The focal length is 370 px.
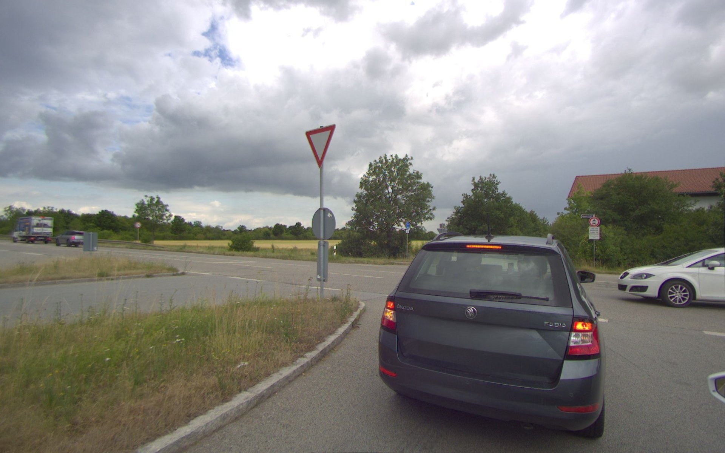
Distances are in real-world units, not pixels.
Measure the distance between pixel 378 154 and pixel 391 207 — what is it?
502cm

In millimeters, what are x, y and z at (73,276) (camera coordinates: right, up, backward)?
(-8073, -1258, -10281)

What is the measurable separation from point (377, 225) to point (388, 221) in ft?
15.8

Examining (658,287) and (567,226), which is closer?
(658,287)

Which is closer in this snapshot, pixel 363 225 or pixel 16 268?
pixel 16 268

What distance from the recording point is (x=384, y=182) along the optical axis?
32214 millimetres

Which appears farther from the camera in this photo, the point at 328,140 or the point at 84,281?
the point at 84,281

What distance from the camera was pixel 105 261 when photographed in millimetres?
12279

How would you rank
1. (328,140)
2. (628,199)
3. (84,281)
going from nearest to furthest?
(328,140) < (84,281) < (628,199)

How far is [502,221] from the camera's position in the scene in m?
44.4

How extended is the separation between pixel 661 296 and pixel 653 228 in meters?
21.6

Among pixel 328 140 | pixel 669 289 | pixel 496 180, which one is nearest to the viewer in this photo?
pixel 328 140

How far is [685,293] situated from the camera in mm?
8803

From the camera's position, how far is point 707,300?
372 inches

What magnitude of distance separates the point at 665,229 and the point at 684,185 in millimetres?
13399

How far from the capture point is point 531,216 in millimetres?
70285

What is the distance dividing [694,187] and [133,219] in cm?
5435

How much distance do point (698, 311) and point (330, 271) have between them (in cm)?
1079

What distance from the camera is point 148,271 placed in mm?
11750

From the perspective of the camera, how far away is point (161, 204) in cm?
4863

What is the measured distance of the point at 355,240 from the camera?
3286 cm

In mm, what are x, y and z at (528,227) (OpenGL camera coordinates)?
(29139, 374, -66166)

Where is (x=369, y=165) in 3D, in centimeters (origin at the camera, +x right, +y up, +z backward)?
(35, 537, -3283)
